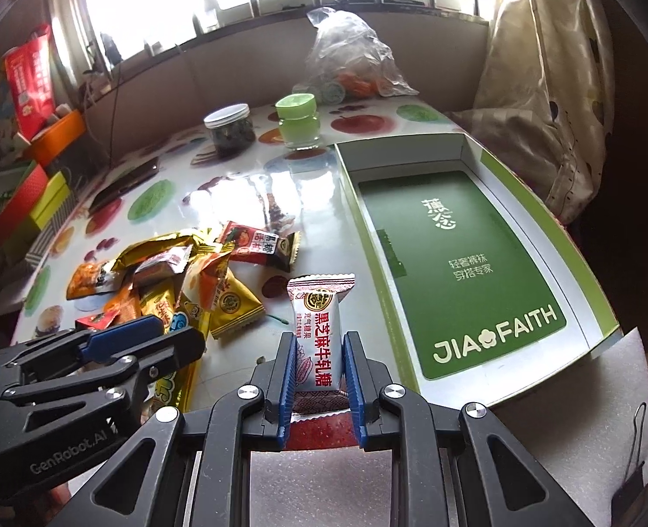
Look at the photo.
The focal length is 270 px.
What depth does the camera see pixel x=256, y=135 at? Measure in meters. 0.390 m
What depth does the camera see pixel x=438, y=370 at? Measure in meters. 0.134 m
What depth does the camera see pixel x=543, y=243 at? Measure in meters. 0.161 m
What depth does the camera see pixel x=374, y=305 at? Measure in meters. 0.169 m
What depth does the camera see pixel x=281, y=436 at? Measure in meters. 0.065 m
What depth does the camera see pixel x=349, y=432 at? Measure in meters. 0.122 m
